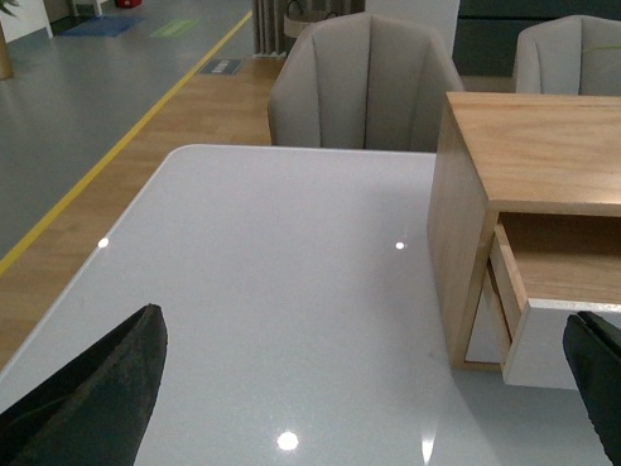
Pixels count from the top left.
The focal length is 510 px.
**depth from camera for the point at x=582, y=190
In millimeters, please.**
408 mm

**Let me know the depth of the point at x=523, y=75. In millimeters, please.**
1151 mm

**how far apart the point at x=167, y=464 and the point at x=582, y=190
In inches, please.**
16.8 in

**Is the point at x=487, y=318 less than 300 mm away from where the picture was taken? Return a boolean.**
false

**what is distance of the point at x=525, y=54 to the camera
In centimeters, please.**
115.8 cm

